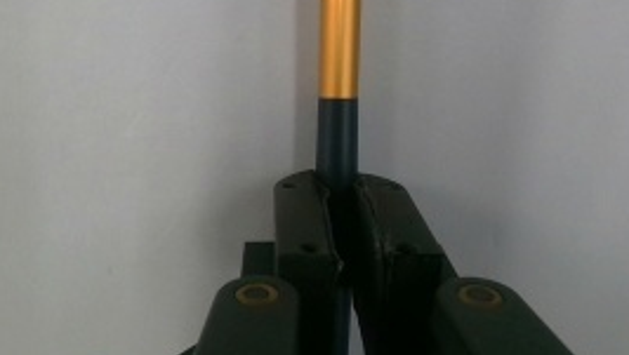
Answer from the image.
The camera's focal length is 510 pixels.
Comparing the gold ferrule at pixel (342, 8) and the surface at (512, 88), the smaller distance from the camera belongs to the gold ferrule at pixel (342, 8).
Along the camera's viewing axis, the dark handle at pixel (338, 139) is 91 millimetres out.
Of the surface at (521, 24) and the surface at (319, 346), the more remote from the camera is the surface at (521, 24).
Looking through the camera, the surface at (488, 90) is about 110 millimetres away.
The surface at (71, 43) has a depth from the camera of 98 millimetres.
